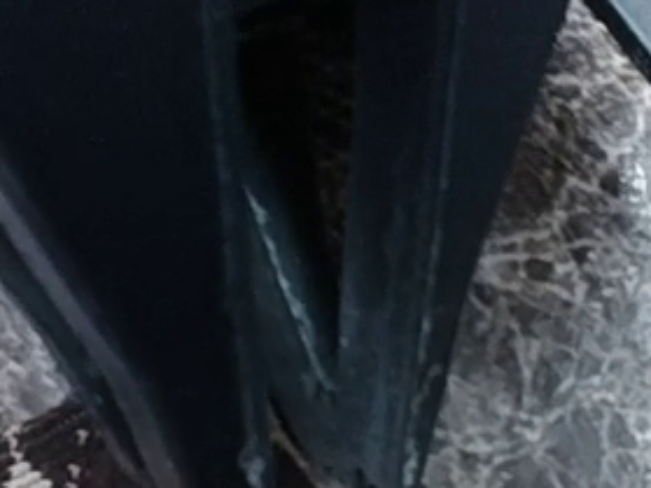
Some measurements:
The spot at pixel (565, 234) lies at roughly 10.4 cm from the camera.
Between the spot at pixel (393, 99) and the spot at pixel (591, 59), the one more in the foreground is the spot at pixel (393, 99).
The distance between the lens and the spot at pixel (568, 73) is 10.7 cm.
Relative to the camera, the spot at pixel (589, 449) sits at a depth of 9.9 cm.
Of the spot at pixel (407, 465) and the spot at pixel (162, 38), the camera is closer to the spot at pixel (162, 38).
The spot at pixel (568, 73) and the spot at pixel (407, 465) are 5.9 cm apart.
